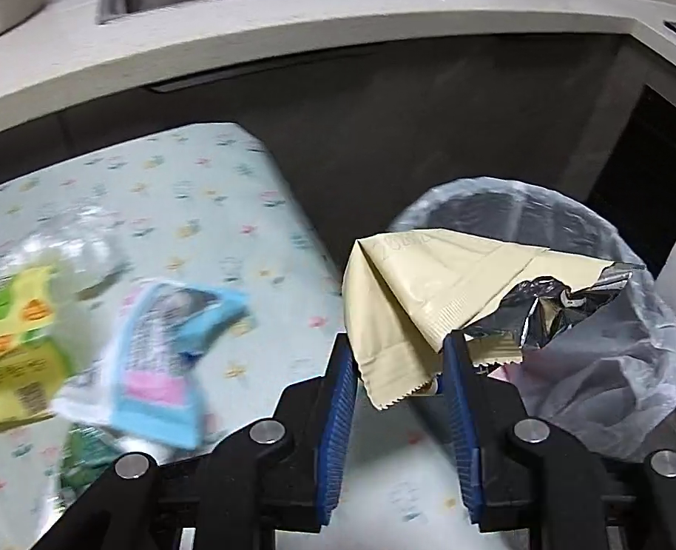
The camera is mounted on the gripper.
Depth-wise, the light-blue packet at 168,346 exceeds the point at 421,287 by 0.096 meters.
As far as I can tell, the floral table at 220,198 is 0.371 meters from the camera.
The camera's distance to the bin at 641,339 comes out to 0.326 meters.
